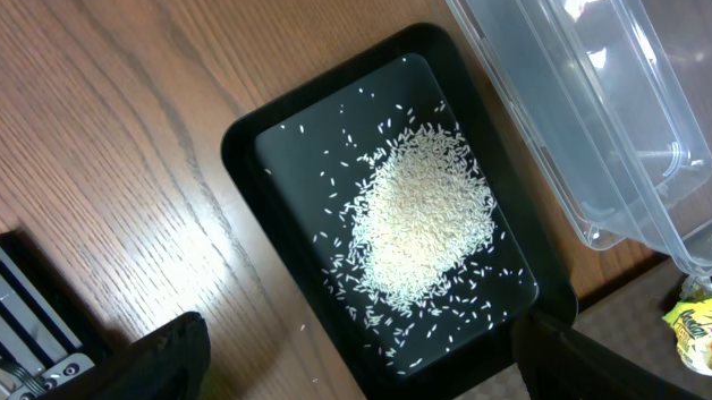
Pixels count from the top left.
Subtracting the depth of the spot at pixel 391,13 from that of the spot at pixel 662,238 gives -2.3 inches.
